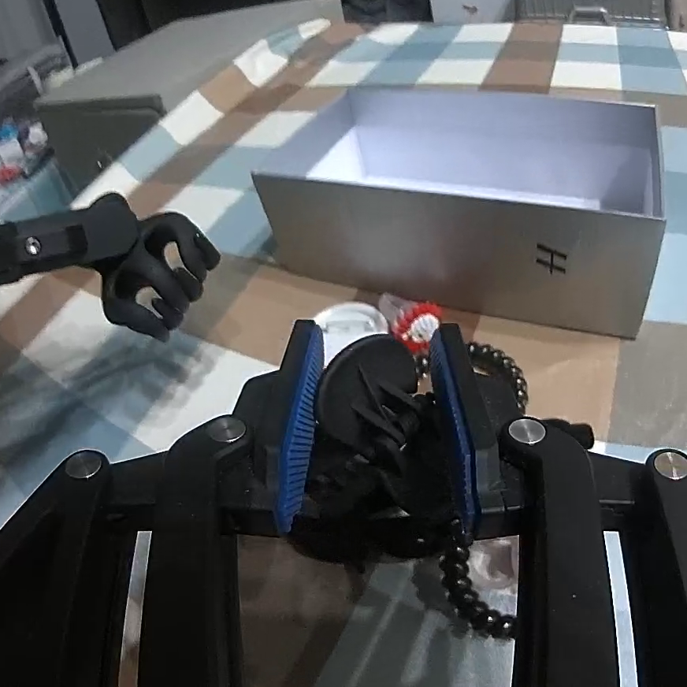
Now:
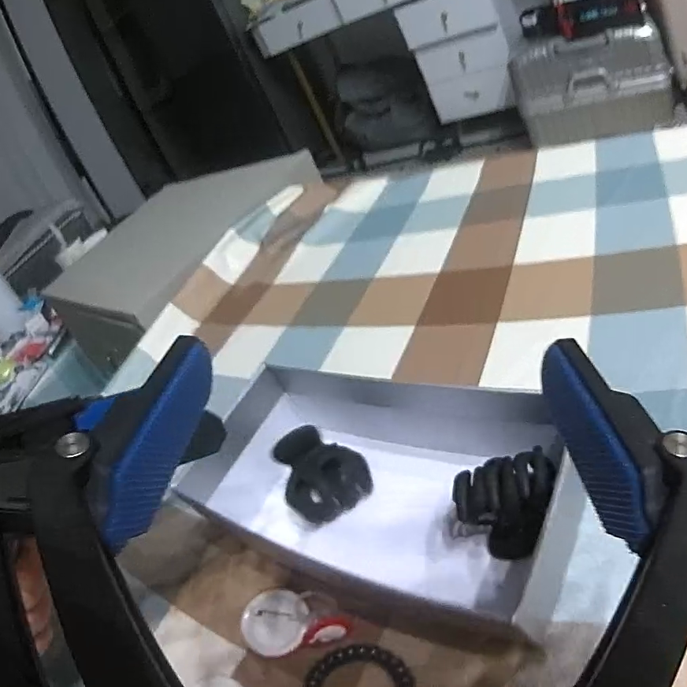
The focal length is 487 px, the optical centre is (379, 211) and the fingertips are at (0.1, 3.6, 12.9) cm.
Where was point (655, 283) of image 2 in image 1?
[675, 112]
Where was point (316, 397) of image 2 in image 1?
[386, 130]
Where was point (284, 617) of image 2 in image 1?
[359, 327]
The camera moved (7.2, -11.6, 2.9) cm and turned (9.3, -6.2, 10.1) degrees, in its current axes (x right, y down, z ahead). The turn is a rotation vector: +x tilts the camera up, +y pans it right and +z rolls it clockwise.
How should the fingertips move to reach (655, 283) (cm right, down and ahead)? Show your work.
Same point in image 1: (675, 112)
Lens distortion: too large to triangulate
Estimated depth ≈ 28.2 cm
Right of the camera ≈ 18.2 cm
Down from the camera ≈ 4.8 cm
From the fingertips = (right, down, depth) - fingertips = (18.2, 4.8, 28.2) - (0.1, 3.6, 12.9) = (18.1, 1.2, 15.3) cm
If I closed now, would that point be between the fingertips? no
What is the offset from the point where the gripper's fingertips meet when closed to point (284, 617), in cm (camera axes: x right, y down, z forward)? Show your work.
Same point in image 1: (359, 327)
Lens distortion: too large to triangulate
Estimated depth ≈ 17.7 cm
Right of the camera ≈ -4.7 cm
Down from the camera ≈ 20.4 cm
From the fingertips = (right, down, depth) - fingertips = (-4.7, 20.4, 17.7) - (0.1, 3.6, 12.9) = (-4.8, 16.8, 4.8) cm
If I closed now, would that point be between the fingertips? no
